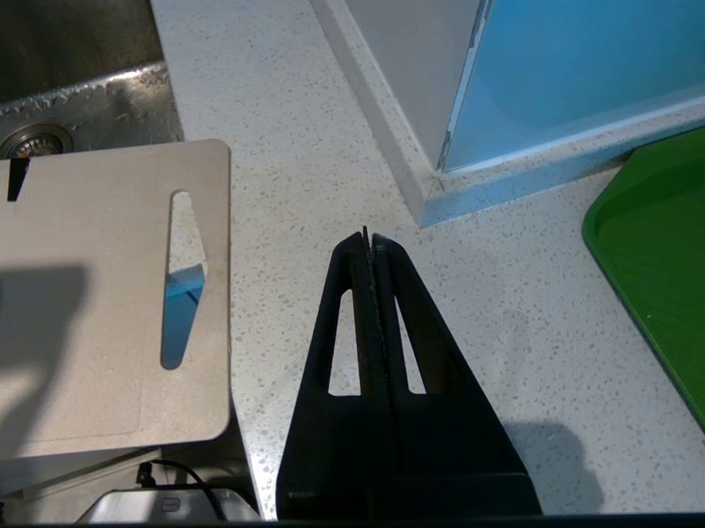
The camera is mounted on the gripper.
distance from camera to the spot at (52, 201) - 0.37 m
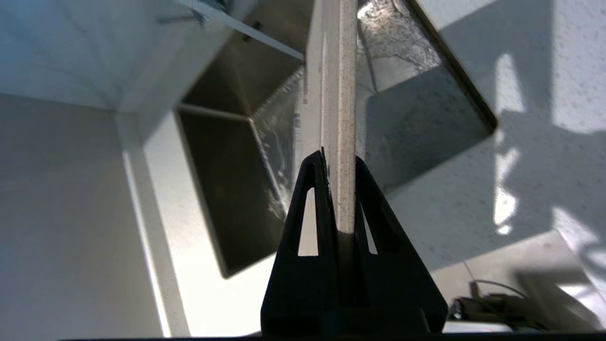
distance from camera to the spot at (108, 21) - 0.56 m
